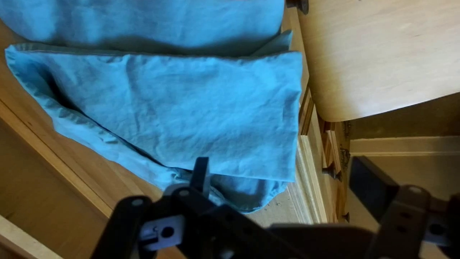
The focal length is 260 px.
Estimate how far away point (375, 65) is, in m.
0.555
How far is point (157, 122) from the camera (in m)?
0.281
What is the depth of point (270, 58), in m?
0.219
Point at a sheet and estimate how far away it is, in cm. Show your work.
Position in the image: (201, 111)
Opposite edges: (41, 106), (299, 106)
Size in the image = 299 - 41 = 258 px
Physical size: about 25.9 cm
Distance = focal length * physical size / size in the image = 260 * 25.9 / 258 = 26.1 cm
